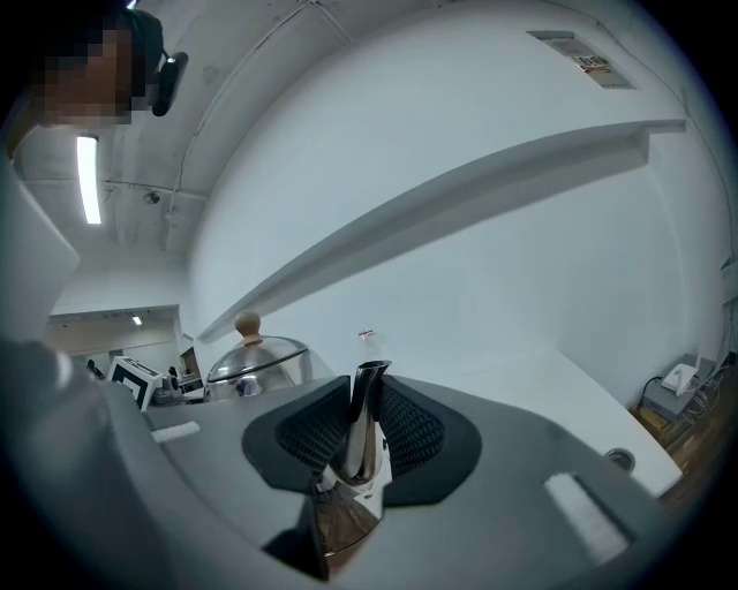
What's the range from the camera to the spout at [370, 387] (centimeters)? 10 cm.
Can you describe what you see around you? My dark gripper jaws are around a shiny metal piece, with a domed lid with a wooden knob nearby on the left. Behind them is a large white wall with a ledge running along it, and a long light is on overhead. On the right there is a white tabletop edge, with some devices and cables near the wooden floor.
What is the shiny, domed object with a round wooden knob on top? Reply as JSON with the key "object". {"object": "lid"}
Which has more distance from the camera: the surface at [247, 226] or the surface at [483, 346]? The surface at [247, 226].
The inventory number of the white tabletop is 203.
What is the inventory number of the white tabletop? The white tabletop's inventory number is 203.
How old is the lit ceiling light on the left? I can't tell how old the ceiling light is from this photo.
